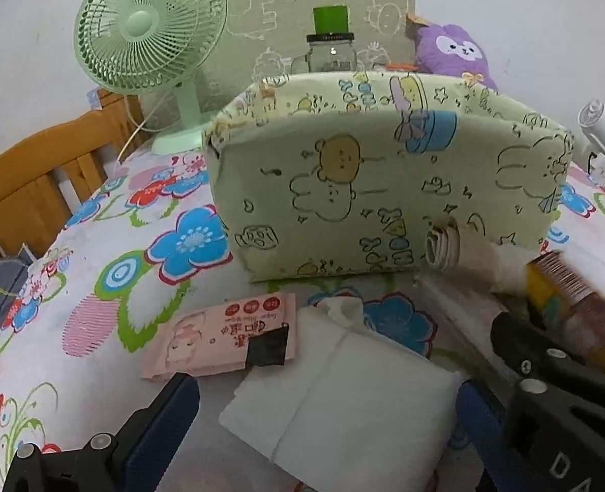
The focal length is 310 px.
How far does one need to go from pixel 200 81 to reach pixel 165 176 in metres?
0.30

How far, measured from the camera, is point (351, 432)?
0.312 feet

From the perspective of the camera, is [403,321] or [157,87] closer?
[403,321]

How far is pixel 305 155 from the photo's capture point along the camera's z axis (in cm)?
13.4

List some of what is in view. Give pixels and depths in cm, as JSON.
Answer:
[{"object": "white pack", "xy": [349, 420], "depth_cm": 9.9}]

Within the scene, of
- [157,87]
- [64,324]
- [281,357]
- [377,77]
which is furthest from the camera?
[157,87]

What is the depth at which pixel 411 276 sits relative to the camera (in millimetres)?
179

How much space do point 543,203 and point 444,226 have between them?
71 millimetres

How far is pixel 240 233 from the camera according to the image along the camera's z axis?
0.529 ft

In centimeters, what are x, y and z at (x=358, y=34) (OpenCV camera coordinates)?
(9.6, -41.1, 49.7)

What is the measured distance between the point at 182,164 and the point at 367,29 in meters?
0.43

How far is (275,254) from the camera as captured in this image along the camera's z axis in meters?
0.17

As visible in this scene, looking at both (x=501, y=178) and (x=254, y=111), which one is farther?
(x=254, y=111)

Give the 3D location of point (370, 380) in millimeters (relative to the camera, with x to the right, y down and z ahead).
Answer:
(26, 51, 109)

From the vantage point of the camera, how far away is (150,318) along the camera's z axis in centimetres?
18.0

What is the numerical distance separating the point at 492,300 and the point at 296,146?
113mm

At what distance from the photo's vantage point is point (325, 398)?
0.11 meters

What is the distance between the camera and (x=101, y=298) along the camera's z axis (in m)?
0.20
